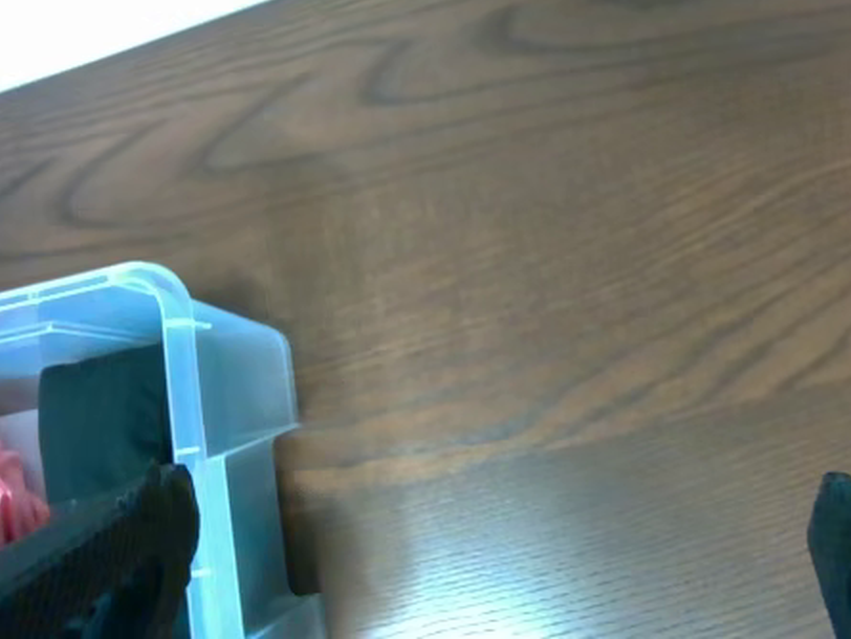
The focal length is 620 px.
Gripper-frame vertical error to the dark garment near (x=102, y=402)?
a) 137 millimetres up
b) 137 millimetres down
b)
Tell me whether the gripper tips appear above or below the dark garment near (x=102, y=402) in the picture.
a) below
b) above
a)
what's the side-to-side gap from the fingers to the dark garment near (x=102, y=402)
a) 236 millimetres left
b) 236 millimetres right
a)
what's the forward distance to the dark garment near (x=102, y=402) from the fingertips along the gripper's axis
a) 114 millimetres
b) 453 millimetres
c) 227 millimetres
c)
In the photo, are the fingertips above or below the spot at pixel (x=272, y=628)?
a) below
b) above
b)
